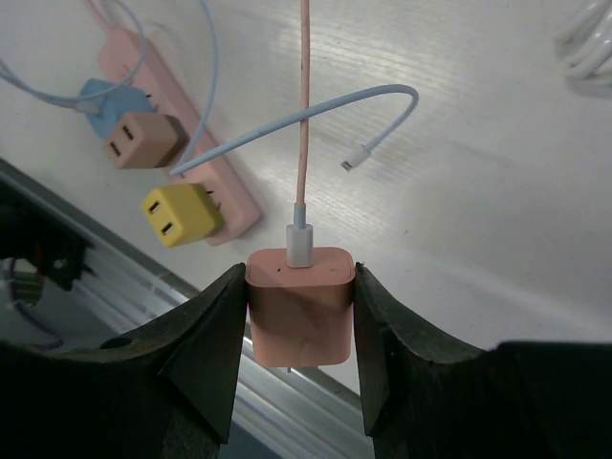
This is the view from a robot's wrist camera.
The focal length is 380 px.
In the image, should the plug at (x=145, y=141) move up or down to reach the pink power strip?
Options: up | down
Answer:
up
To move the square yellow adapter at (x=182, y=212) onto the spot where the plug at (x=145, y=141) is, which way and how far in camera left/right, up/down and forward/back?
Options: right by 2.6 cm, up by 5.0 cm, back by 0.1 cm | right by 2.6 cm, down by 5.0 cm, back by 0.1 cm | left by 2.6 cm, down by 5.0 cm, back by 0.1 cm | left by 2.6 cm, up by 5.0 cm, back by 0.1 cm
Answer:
left by 2.6 cm, up by 5.0 cm, back by 0.1 cm
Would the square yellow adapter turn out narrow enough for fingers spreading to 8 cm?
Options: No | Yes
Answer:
Yes
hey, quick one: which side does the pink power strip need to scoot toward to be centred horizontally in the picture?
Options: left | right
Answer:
right
